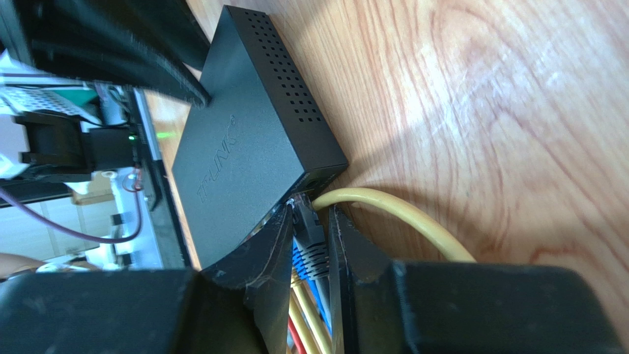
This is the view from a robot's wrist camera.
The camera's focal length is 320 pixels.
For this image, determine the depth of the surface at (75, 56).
0.154 metres
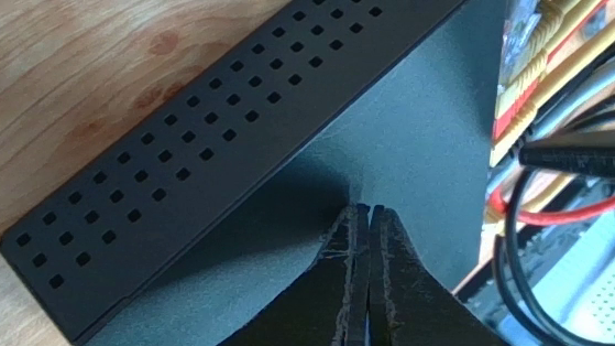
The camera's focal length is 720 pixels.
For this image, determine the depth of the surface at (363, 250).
0.118 metres
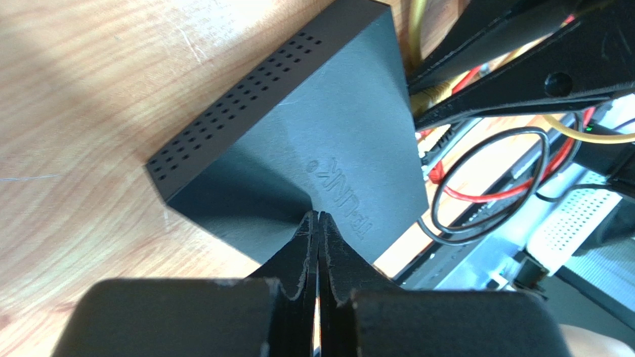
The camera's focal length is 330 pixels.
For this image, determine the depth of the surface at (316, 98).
0.115 metres
